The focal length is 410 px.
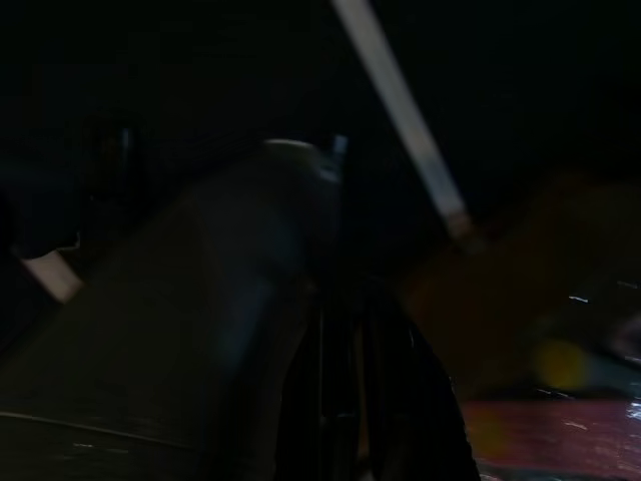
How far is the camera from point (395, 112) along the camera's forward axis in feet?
2.036

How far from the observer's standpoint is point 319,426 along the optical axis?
2.65 inches

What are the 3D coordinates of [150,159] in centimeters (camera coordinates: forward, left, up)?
(65.1, 27.3, 12.3)

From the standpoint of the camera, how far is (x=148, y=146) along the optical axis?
64.9 cm

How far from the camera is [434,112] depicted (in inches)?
24.43

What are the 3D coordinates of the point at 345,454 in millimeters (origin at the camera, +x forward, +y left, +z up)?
(70, -4, -38)

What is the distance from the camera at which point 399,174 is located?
645mm

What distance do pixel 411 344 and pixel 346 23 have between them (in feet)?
1.984

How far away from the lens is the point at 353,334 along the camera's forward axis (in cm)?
8.5

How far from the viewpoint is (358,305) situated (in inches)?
3.63

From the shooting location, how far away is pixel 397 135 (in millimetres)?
629

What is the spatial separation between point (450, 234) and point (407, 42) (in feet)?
0.986

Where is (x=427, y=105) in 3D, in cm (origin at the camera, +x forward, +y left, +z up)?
(61.7, -16.3, 19.9)

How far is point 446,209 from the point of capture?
0.655 metres
